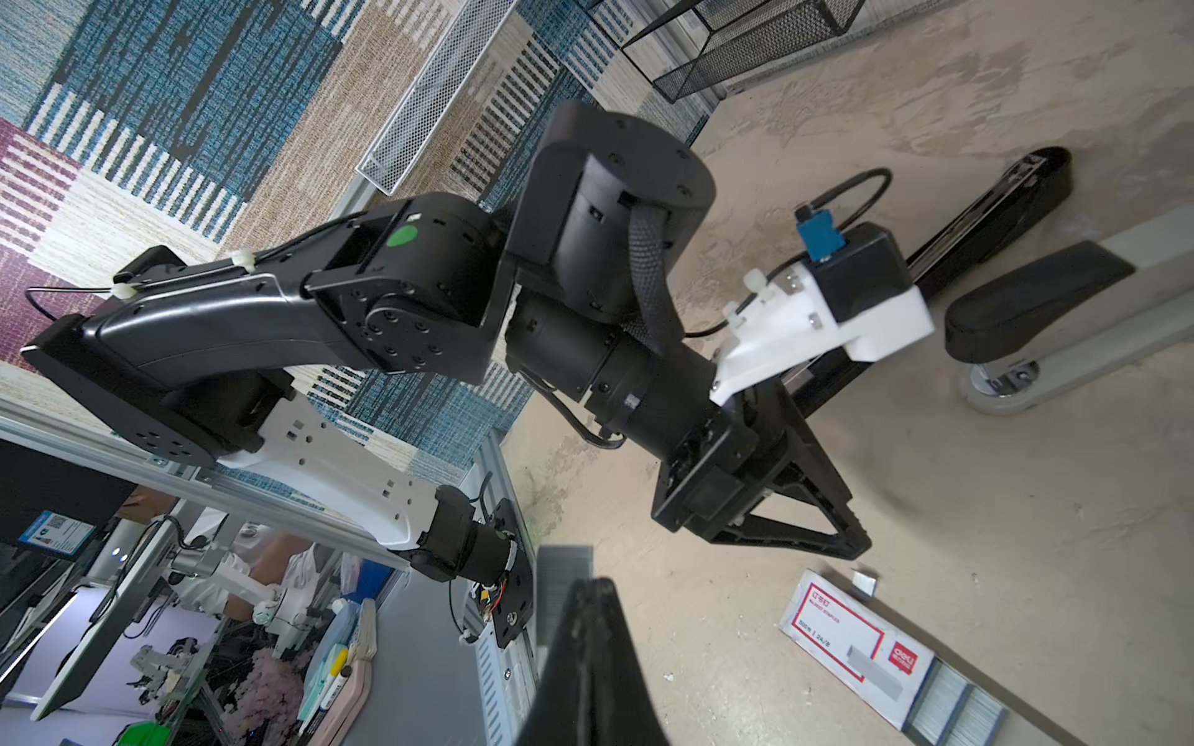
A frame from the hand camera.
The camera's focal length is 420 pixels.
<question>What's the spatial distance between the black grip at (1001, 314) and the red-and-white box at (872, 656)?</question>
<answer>roughly 17.4 centimeters</answer>
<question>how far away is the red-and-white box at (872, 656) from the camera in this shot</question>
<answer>roughly 22.0 centimeters</answer>
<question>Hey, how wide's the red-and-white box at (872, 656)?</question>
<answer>roughly 3.8 centimeters</answer>
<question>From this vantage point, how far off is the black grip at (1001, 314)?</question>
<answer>roughly 20.0 centimeters</answer>
